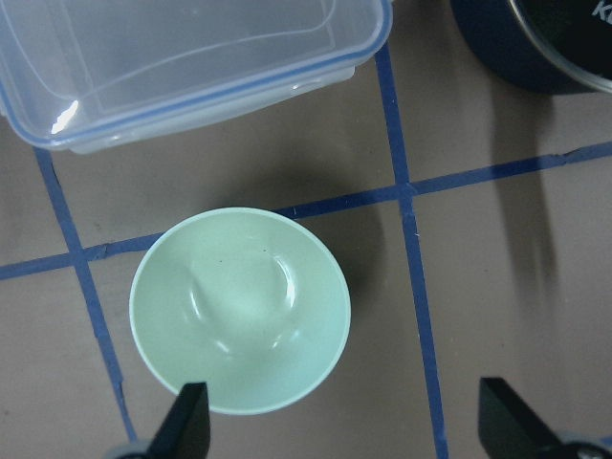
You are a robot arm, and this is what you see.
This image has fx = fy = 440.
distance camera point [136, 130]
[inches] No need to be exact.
Around 9 in.
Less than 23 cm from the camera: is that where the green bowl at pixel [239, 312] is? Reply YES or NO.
NO.
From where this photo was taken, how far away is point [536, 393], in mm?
352 mm.
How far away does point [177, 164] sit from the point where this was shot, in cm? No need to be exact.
Roughly 31 cm from the viewpoint.
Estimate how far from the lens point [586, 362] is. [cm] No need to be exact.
The depth is 35 cm.
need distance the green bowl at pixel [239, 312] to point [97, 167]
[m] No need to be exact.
My estimate is 0.14 m.
